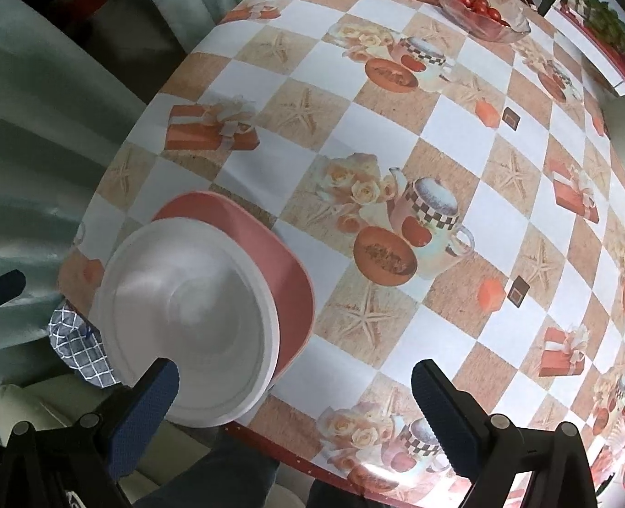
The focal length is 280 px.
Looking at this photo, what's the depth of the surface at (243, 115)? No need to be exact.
The z-distance from the camera to the surface at (243, 115) is 9 inches.
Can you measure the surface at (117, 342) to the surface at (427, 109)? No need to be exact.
The actual distance between the surface at (117, 342) and the surface at (427, 109) is close to 13 inches.
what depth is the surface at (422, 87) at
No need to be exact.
The surface at (422, 87) is at a depth of 9 inches.
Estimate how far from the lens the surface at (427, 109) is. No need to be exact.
The camera sees the surface at (427, 109) at a depth of 9 inches.
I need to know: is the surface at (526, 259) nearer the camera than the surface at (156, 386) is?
no
